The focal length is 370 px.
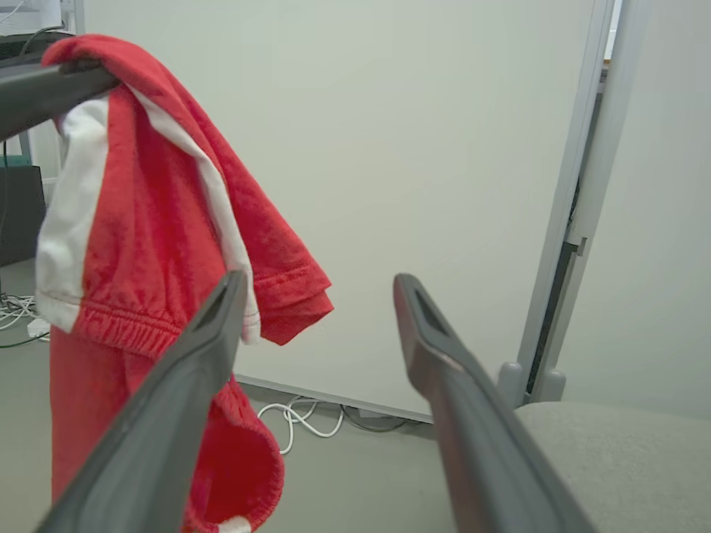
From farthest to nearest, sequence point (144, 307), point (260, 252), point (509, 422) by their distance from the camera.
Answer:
1. point (260, 252)
2. point (144, 307)
3. point (509, 422)

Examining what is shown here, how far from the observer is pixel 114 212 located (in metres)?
0.126

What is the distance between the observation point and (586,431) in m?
0.408

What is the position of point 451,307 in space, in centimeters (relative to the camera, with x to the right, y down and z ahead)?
(18.3, 8.1, 73.6)

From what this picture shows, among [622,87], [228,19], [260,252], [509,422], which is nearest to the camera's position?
[509,422]

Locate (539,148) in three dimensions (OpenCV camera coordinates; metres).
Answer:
(0.304, -0.197, 0.634)

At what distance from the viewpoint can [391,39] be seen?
24.57 inches

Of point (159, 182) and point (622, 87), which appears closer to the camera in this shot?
point (159, 182)

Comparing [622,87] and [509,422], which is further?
[622,87]

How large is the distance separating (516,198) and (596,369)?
36.3cm

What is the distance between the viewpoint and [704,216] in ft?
2.015

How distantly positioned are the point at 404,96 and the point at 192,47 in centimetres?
42.3

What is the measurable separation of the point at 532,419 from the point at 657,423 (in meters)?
0.134

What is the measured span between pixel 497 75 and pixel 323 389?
70.9 centimetres

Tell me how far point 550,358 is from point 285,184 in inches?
24.27

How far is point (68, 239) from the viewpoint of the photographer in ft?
0.399

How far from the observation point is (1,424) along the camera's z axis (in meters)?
0.727

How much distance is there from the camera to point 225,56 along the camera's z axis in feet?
2.221

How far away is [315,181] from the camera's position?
2.345 ft

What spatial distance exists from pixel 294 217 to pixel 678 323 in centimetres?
71.9

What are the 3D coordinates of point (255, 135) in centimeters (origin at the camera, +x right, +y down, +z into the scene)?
(-19.9, -25.9, 71.0)

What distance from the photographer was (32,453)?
0.672m

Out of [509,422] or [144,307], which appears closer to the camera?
[509,422]
